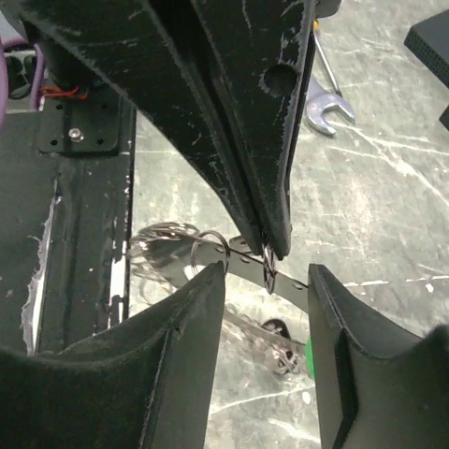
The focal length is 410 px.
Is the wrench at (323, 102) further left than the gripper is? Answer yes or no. No
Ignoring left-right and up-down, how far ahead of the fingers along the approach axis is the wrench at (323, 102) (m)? 0.282
